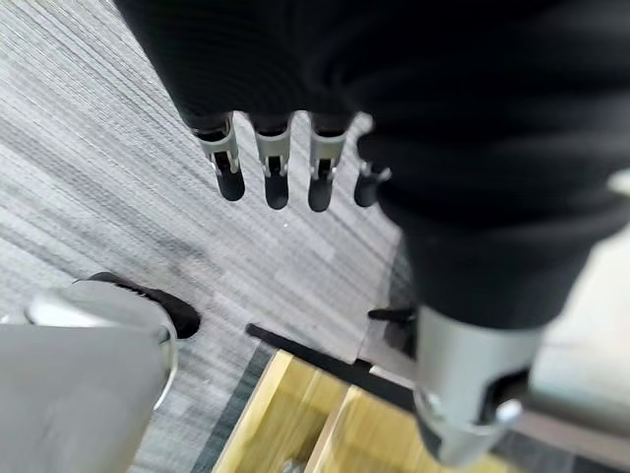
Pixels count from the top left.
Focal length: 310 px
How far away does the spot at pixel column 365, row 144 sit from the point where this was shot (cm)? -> About 6.0 cm from the camera.
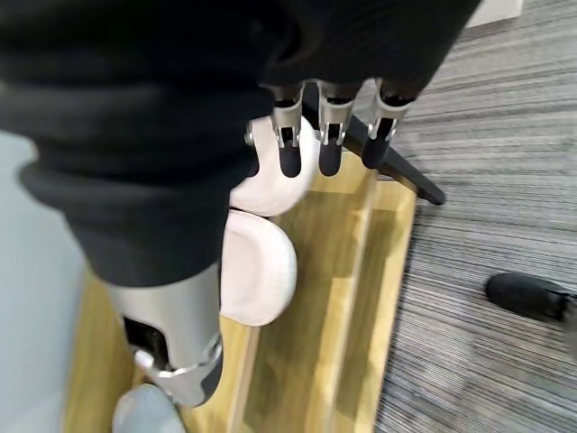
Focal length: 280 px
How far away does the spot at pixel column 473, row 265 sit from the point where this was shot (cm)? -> About 52.6 cm from the camera.
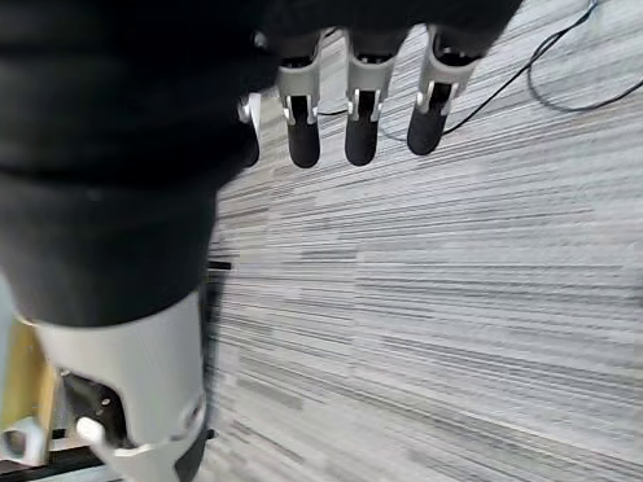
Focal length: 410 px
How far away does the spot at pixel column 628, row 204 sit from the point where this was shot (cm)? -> About 57.0 cm from the camera.
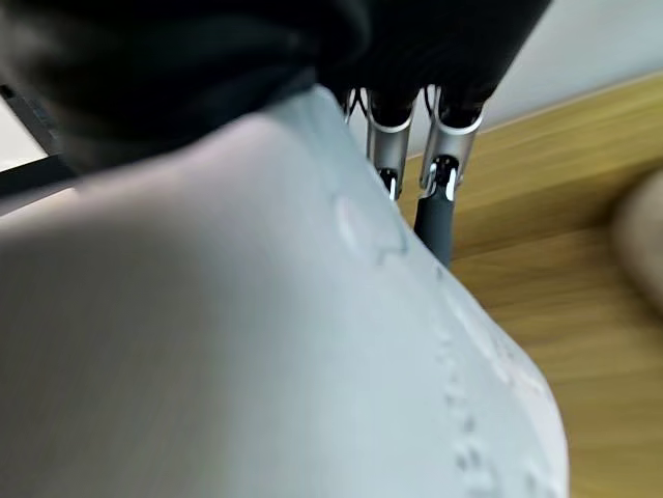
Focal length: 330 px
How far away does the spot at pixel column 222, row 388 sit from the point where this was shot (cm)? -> About 4.3 cm from the camera.
